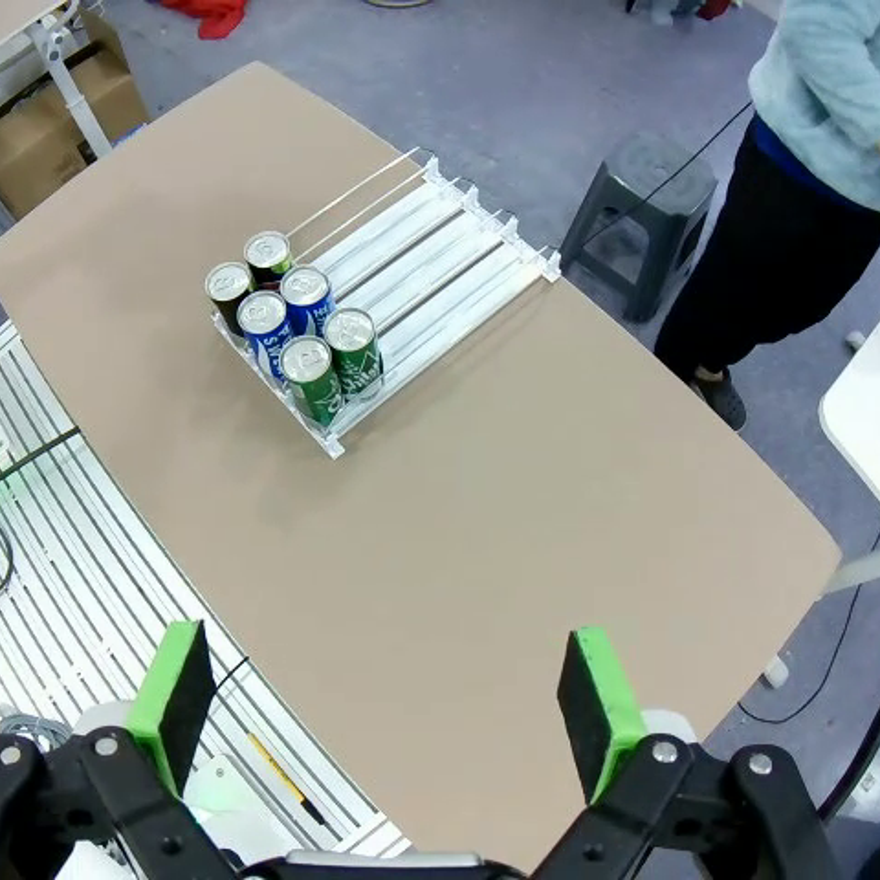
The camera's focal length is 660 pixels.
**Quick check: width of the green can at (349, 330)? Roughly is fine.**
5 cm

**Could you work out the distance between the green can at (349, 330) and the blue can at (305, 288)? Roughly is fine.**
7 cm

**Compute the depth of the green can at (349, 330) in camera coordinates. Roughly is fine.**
65 cm

